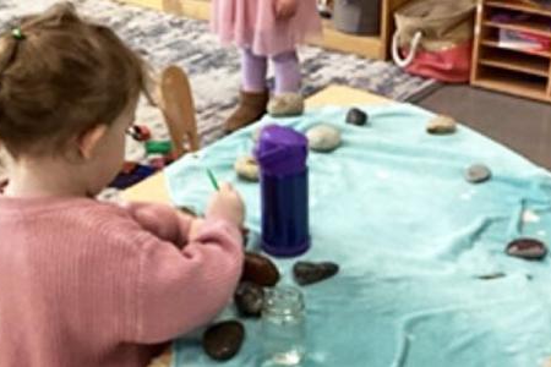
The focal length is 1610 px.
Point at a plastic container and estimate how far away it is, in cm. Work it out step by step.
Pixel: (283, 191)
Edge pixels: (279, 126), (287, 256)
Apparent size = √((287 − 279)² + (256 − 126)²) = 130 px
True size ≈ 16.3 cm
Depth = focal length × true size ÷ apparent size = 1610 × 16.3 ÷ 130 = 201.9 cm
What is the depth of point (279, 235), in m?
2.043
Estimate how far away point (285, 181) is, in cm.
200.4
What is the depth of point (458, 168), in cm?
227.6
